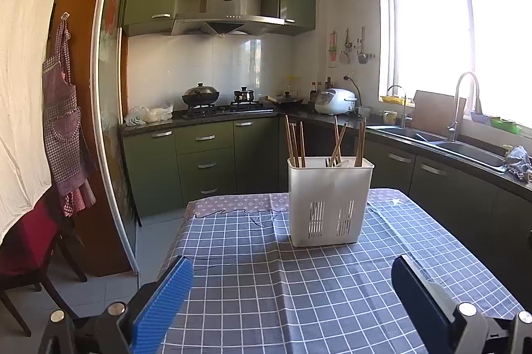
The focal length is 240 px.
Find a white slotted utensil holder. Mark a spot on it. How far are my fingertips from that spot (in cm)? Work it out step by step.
Where the fingertips would meet: pixel (291, 254), depth ≈ 13.1 cm
White slotted utensil holder: pixel (329, 201), depth ≈ 41.2 cm
Ahead = object depth - fingertip depth = 41.2 - 13.1 = 28.1 cm
Right of the fingertips ≈ 6.5 cm
Down from the fingertips ≈ -1.7 cm
Straight-line distance = √(ahead² + right² + down²) = √(28.1² + 6.5² + (-1.7)²) = 28.9 cm
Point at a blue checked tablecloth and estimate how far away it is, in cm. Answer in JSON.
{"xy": [294, 311], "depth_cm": 31.0}
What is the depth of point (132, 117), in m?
1.55
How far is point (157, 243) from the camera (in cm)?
154.4
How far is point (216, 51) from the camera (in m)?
1.97
